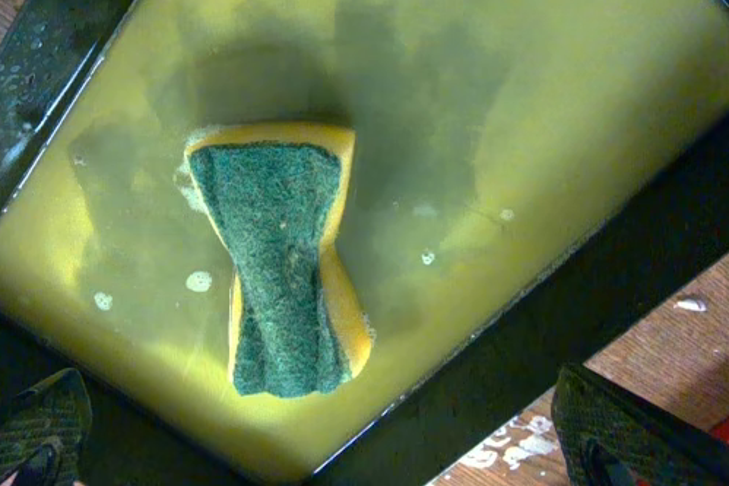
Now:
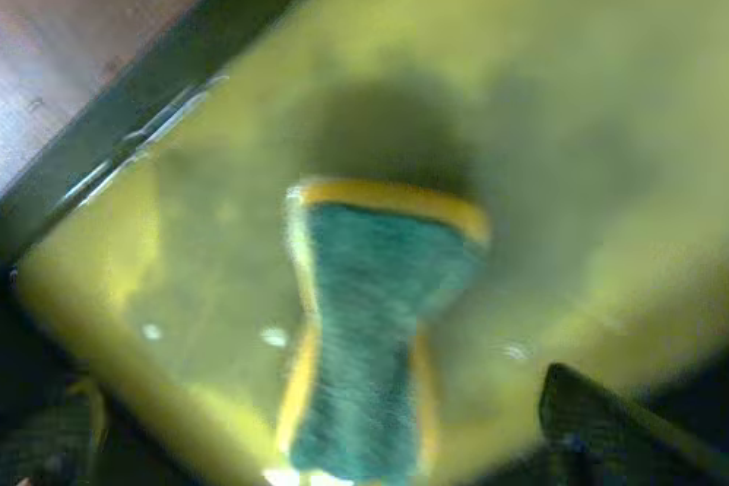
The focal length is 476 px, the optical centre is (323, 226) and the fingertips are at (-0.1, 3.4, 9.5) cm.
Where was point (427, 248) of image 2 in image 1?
[296, 170]
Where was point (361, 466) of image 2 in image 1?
[296, 380]
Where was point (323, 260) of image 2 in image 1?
[215, 200]
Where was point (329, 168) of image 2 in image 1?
[218, 122]
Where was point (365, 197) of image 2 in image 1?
[237, 137]
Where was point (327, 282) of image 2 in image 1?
[225, 219]
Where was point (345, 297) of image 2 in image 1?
[242, 229]
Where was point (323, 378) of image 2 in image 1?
[247, 307]
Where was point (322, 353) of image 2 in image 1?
[241, 286]
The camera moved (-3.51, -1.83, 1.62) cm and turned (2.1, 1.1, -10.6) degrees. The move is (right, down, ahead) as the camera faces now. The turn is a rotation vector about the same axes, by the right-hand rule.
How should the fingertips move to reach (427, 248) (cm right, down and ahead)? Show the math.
Same point in image 1: (296, 170)
Lens distortion: small
Corrected for the turn = (296, 170) rotated by (-2.1, -1.1, 10.6) degrees = (296, 183)
Shift in x = 296 - 427 = -131 px
Pixels from centre = 296 - 323 = -27 px
Depth = (focal length * move right - pixels from centre * move ahead) / shift = (476 * (-3.51) - (-27) * 1.62) / (-131) = (-1670.76 - (-43.74)) / (-131) = -1627.02 / (-131) = 12.4 cm
Right of the camera = (x - centre x) * depth / focal length = (427 - 323) * 12.4 / 476 = 2.7 cm
Down from the camera = (y - centre y) * depth / focal length = (248 - 226) * 12.4 / 476 = 0.6 cm
From the fingertips = (right, down, depth) - fingertips = (2.7, 0.6, 12.4) - (-0.1, 3.4, 9.5) = (2.8, -2.8, 2.9) cm
Would the fingertips close on that exact spot? no
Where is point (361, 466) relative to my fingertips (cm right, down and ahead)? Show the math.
Same point in image 1: (296, 380)
Lens distortion: small
Corrected for the turn = (296, 380) rotated by (-2.1, -1.1, 10.6) degrees = (257, 391)
Shift in x = 257 - 361 = -104 px
Pixels from centre = 257 - 323 = -66 px
Depth = (focal length * move right - pixels from centre * move ahead) / shift = (476 * (-3.51) - (-66) * 1.62) / (-104) = (-1670.76 - (-106.92)) / (-104) = -1563.84 / (-104) = 15.0 cm
Right of the camera = (x - centre x) * depth / focal length = (361 - 323) * 15.0 / 476 = 1.2 cm
Down from the camera = (y - centre y) * depth / focal length = (466 - 226) * 15.0 / 476 = 7.6 cm
From the fingertips = (right, down, depth) - fingertips = (1.2, 7.6, 15.0) - (-0.1, 3.4, 9.5) = (1.3, 4.2, 5.5) cm
Would the fingertips close on that exact spot? no
